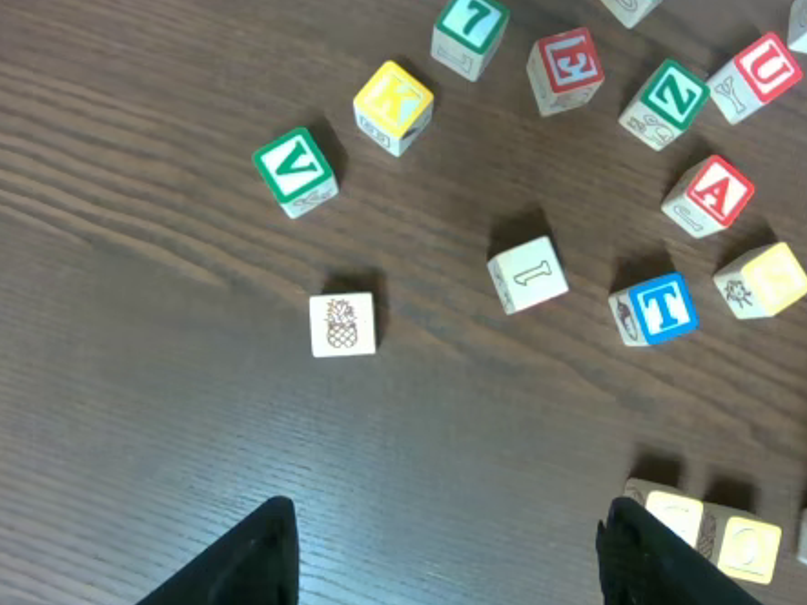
- Work out how far the yellow-topped cube at column 394, row 101 is from the camera's viewpoint. [inches] Digits only.
= 11.7
- Can I get the width of the plain-topped cube at column 523, row 268? [inches] Digits only.
= 1.3
